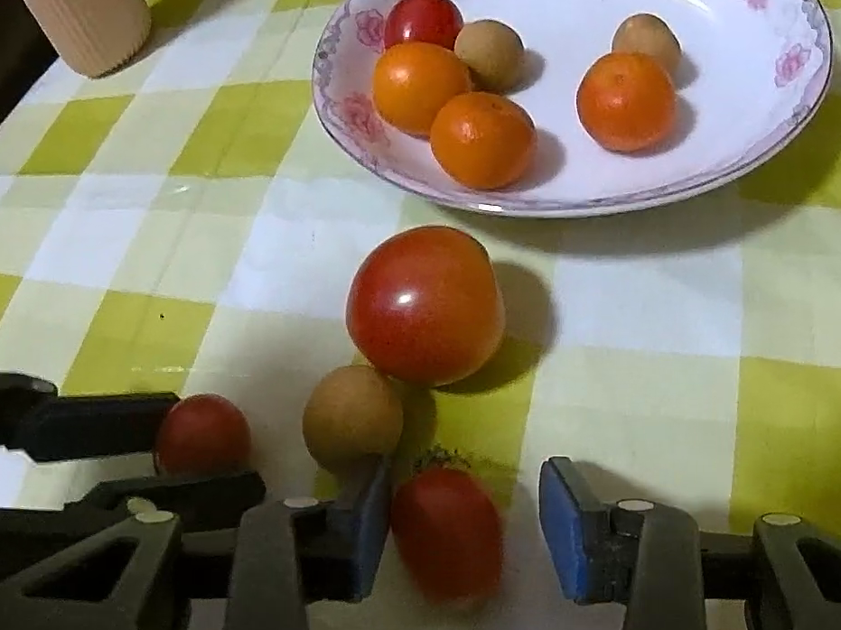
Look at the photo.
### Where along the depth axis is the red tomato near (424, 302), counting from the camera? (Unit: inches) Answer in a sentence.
The camera is separated from the red tomato near (424, 302) by 6.5 inches.

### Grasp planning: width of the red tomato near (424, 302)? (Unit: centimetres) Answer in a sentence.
To grasp the red tomato near (424, 302), the gripper must open about 4.1 centimetres.

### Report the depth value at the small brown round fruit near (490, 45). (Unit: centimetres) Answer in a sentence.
In this image, the depth of the small brown round fruit near (490, 45) is roughly 22.6 centimetres.

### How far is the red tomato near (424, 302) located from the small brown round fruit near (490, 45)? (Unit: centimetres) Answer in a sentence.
The direct distance between the red tomato near (424, 302) and the small brown round fruit near (490, 45) works out to 11.2 centimetres.

